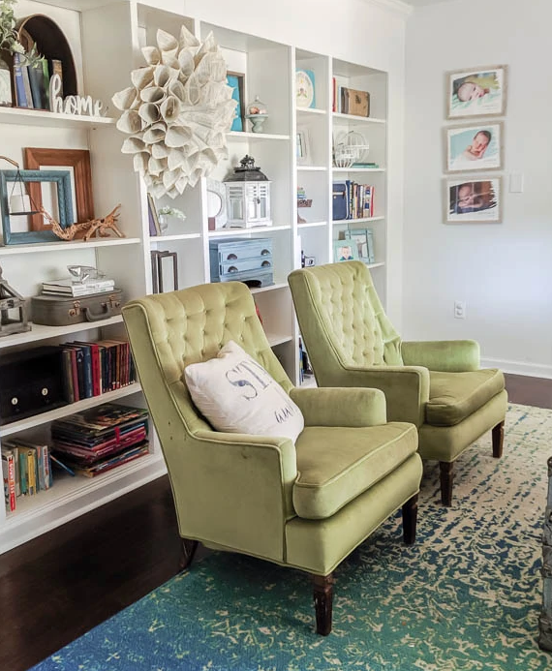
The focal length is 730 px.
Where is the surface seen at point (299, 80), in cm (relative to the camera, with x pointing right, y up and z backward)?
(14, 155, -442)

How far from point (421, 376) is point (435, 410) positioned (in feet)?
0.50

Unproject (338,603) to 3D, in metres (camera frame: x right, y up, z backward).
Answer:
(0.20, -0.88, -2.39)

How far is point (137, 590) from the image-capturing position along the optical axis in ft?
8.25

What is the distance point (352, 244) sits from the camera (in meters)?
5.20

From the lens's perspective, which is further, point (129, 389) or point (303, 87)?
point (303, 87)

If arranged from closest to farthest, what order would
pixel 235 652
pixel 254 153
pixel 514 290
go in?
pixel 235 652, pixel 254 153, pixel 514 290

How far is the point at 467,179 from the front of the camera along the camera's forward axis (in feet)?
17.4

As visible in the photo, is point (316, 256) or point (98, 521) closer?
point (98, 521)

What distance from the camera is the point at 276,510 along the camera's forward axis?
2.25 metres

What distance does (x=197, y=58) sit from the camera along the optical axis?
3.30 meters

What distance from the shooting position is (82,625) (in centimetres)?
232

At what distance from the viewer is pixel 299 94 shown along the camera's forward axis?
442 cm

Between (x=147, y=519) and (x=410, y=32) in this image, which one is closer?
(x=147, y=519)

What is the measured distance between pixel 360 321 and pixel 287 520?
1.53 metres

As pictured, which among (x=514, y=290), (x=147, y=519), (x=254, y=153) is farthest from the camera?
(x=514, y=290)

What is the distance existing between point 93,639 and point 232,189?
8.42ft

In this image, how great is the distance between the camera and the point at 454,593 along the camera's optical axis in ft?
7.99

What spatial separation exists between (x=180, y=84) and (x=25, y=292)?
114 cm

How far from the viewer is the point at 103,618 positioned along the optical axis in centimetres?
235

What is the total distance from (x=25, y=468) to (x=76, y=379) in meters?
0.42

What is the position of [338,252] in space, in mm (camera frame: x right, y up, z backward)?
(433, 577, -5045)

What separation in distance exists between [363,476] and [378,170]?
11.2 ft
